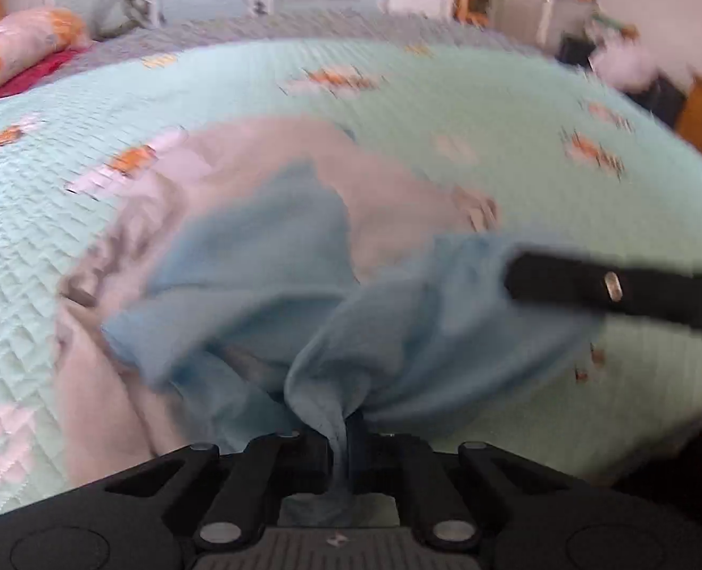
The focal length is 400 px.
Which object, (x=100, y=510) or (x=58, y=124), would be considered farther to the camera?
(x=58, y=124)

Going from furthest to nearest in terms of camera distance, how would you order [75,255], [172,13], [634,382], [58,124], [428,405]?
[172,13]
[58,124]
[75,255]
[634,382]
[428,405]

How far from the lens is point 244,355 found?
0.127 meters

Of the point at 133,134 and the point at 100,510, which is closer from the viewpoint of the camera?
the point at 100,510

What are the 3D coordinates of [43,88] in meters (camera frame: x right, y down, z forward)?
(-0.732, -0.506, 0.656)

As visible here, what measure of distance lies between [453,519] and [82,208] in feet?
1.194

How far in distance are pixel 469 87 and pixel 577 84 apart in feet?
1.647

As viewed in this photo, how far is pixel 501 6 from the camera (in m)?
2.499

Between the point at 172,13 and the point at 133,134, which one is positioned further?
the point at 172,13

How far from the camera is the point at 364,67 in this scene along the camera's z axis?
62.6cm

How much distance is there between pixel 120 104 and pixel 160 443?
57.7 centimetres

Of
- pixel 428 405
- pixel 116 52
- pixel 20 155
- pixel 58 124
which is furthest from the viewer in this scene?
pixel 116 52

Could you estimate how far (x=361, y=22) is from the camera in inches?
43.22

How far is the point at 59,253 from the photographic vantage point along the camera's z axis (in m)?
0.247

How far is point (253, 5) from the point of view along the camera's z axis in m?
1.861

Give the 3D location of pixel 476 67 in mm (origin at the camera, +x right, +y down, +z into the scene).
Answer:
(271, -474, 735)

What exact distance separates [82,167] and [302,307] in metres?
0.377

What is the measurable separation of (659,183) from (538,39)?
7.979 ft

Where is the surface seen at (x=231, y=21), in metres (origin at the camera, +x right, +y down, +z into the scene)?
(-0.406, -0.942, 1.127)

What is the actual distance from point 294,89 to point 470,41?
0.856 metres

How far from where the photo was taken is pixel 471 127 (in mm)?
448

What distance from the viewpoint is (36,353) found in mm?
179

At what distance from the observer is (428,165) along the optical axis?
0.357 m
